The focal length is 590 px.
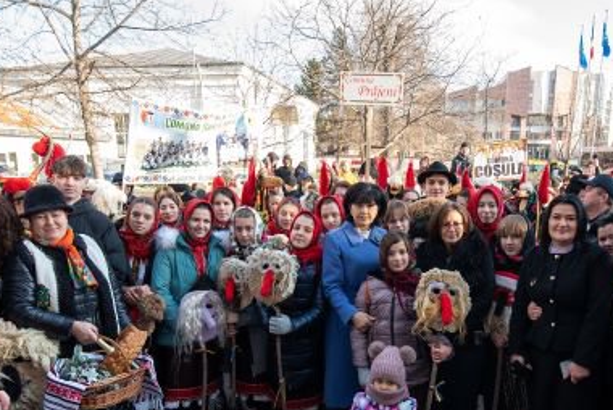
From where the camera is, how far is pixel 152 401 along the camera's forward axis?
4719 mm

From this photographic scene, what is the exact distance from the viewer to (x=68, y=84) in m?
13.9

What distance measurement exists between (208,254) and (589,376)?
311 centimetres

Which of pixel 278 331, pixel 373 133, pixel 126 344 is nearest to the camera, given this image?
pixel 126 344

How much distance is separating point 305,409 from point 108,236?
2171 millimetres

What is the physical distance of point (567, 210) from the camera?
376cm

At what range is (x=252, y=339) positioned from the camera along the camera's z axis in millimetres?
4906

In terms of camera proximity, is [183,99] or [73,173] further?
[183,99]

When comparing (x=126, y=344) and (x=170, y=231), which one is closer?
(x=126, y=344)

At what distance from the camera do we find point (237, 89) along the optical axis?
19.4 m

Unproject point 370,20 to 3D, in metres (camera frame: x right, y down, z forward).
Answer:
(1.53, -4.25, 14.39)

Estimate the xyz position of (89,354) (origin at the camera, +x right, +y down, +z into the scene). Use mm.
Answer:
(-1408, 983, 3854)

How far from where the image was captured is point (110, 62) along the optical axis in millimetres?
14222

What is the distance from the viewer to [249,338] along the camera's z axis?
196 inches

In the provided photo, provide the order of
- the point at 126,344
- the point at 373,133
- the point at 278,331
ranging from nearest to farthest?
1. the point at 126,344
2. the point at 278,331
3. the point at 373,133

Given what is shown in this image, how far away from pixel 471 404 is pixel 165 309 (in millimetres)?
2530

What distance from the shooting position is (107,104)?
15030 mm

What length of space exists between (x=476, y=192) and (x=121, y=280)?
323cm

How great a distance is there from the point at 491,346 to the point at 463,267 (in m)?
0.80

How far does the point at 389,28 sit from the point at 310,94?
4.14m

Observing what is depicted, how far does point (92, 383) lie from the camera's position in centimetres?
353

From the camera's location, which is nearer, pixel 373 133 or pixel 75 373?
pixel 75 373

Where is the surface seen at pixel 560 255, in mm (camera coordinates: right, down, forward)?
(1683, 341, 3812)
